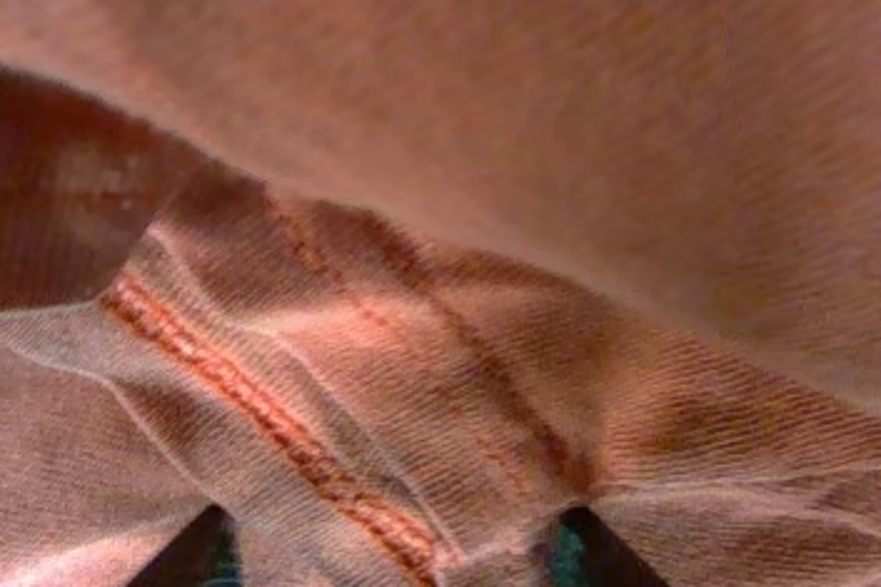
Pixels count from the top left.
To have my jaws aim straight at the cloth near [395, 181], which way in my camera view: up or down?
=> Up.
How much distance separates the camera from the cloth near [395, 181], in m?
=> Around 0.046 meters.
